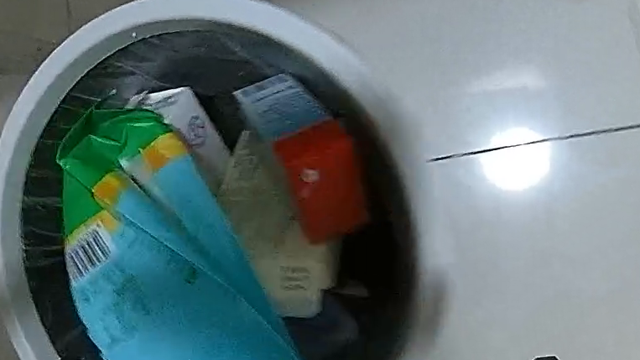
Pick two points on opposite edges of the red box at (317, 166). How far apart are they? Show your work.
Real span ≈ 8.4 cm
Endpoints: (270, 78), (353, 232)
Span in pixels = √((353 - 270)² + (232 - 78)²) = 175 px
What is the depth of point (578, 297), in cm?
41.5
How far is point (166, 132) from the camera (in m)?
0.239
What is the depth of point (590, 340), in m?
0.416
